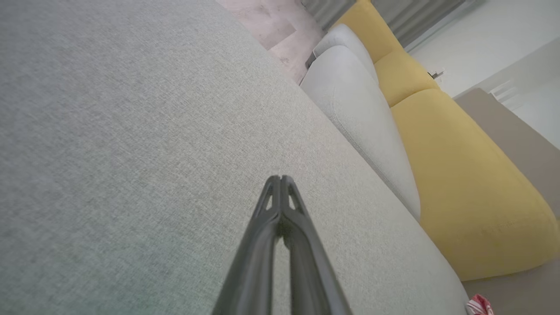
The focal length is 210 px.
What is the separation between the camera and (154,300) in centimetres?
11.4

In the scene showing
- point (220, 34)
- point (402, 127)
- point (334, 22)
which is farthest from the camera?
point (334, 22)

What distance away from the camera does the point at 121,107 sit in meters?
0.145

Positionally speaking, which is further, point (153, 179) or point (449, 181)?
point (449, 181)

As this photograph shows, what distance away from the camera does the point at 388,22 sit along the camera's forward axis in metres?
2.946

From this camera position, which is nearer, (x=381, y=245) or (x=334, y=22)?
(x=381, y=245)

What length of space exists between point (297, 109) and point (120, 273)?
0.284 meters

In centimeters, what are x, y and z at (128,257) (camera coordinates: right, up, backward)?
(-8.2, -5.0, -11.4)

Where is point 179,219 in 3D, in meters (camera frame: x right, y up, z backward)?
(-0.066, -0.034, -0.138)

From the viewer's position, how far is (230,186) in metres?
0.175

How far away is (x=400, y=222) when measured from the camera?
0.399 meters

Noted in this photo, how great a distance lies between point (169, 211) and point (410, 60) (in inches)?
95.69

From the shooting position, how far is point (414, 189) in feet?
2.550

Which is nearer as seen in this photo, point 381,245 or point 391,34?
point 381,245

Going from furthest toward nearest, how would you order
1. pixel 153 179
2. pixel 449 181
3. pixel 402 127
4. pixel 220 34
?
pixel 402 127
pixel 449 181
pixel 220 34
pixel 153 179

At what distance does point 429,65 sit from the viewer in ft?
7.241

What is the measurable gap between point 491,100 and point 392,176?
1305mm

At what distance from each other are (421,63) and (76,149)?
306.0cm

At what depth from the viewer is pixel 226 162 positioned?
0.182 meters

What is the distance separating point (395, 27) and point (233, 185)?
3.830m

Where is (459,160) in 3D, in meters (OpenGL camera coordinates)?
(0.744, 0.028, -0.863)

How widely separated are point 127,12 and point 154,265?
0.752 feet

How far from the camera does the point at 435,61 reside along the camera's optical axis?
217.8 cm
